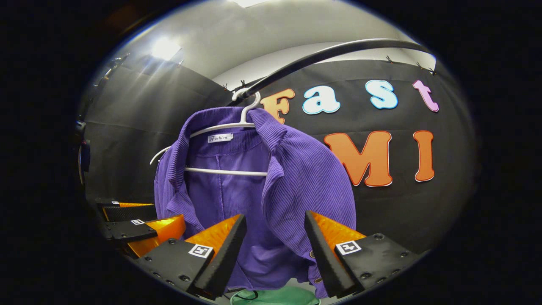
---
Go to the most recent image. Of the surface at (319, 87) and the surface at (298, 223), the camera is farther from the surface at (319, 87).
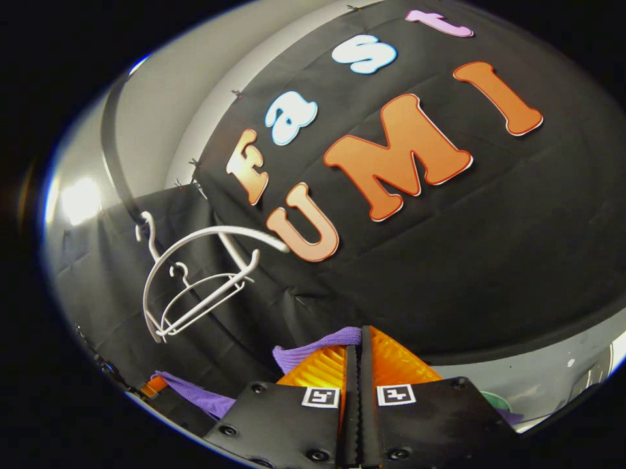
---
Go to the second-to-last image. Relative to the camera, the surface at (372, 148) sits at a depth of 58cm.
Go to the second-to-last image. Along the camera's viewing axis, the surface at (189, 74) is 69cm out.
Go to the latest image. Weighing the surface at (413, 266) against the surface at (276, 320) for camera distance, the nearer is the surface at (413, 266).
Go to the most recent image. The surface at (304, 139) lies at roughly 74cm from the camera.
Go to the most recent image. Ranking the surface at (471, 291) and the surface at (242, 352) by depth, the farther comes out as the surface at (242, 352).
